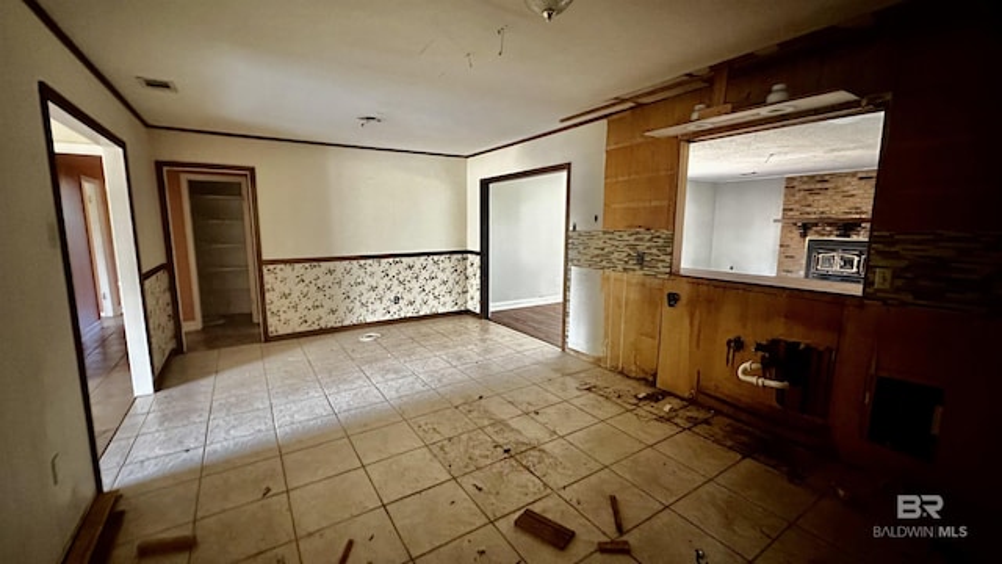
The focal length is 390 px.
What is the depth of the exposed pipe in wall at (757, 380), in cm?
251.6
